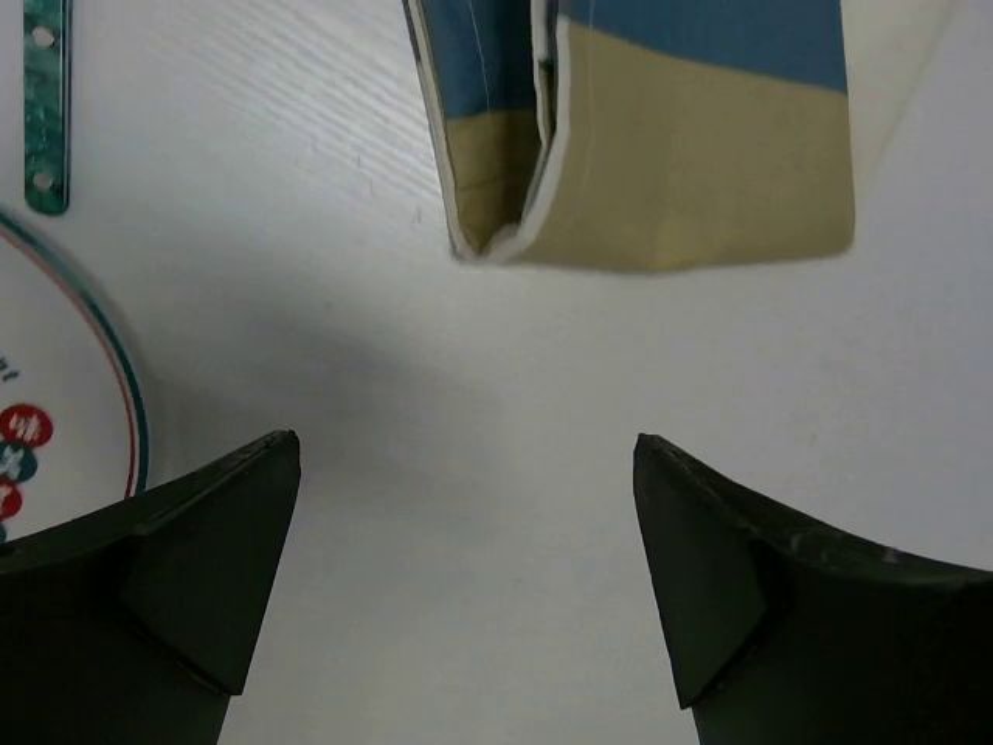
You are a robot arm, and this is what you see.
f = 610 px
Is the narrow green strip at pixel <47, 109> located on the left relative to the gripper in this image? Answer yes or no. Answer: yes
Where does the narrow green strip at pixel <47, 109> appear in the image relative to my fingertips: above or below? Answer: above
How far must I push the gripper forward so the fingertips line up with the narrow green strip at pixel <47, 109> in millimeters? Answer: 118 mm
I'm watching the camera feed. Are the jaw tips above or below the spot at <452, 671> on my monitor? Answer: above
